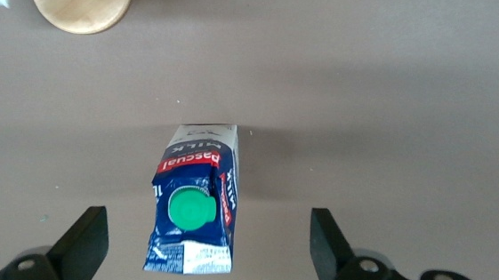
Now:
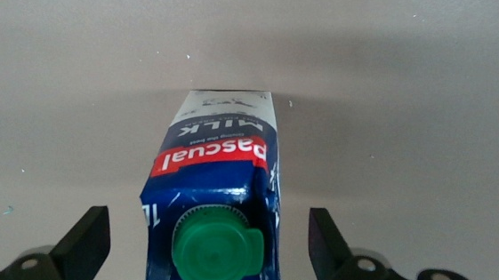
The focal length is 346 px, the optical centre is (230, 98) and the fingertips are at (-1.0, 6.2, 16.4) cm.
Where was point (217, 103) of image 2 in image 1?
[196, 133]
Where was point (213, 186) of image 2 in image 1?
[189, 176]
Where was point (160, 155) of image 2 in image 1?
[161, 162]
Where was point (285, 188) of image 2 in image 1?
[246, 193]
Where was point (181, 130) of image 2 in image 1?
[173, 149]
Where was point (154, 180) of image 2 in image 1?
[159, 174]
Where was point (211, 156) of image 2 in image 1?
[189, 161]
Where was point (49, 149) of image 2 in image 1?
[77, 170]
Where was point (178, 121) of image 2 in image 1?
[171, 144]
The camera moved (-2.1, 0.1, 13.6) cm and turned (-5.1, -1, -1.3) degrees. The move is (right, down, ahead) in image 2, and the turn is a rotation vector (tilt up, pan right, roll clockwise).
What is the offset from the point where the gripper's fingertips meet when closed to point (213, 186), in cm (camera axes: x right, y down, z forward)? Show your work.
Same point in image 1: (189, 176)
Lens distortion: small
Without the rotation = (189, 176) rotated by (5.1, 1, 1.3) degrees = (194, 143)
Shift in y = 143 - 186 = -43 px
Pixels from centre = 143 - 98 = 45 px
Depth = (focal length * move down - pixels from centre * move ahead) / shift = (346 * 0.1 - 45 * 13.6) / (-43) = (34.6 - 612) / (-43) = -577.4 / (-43) = 13.4 cm
Right of the camera = (x - centre x) * depth / focal length = (213 - 230) * 13.4 / 346 = -0.7 cm
Down from the camera = (y - centre y) * depth / focal length = (186 - 98) * 13.4 / 346 = 3.4 cm
Offset = (right, down, depth) - fingertips = (-0.7, 3.4, 13.4) - (-1.0, 6.2, 16.4) = (0.3, -2.8, -3.0) cm
Is that point where the fingertips would close? no
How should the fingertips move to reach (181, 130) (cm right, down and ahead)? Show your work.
Same point in image 1: (173, 149)
Lens distortion: small, but the parallax is too slight for a reliable depth
Depth ≈ 19.1 cm
Right of the camera = (x - centre x) * depth / focal length = (181 - 230) * 19.1 / 346 = -2.7 cm
Down from the camera = (y - centre y) * depth / focal length = (130 - 98) * 19.1 / 346 = 1.8 cm
Offset = (right, down, depth) - fingertips = (-2.7, 1.8, 19.1) - (-1.0, 6.2, 16.4) = (-1.7, -4.4, 2.7) cm
Is that point where the fingertips would close? no
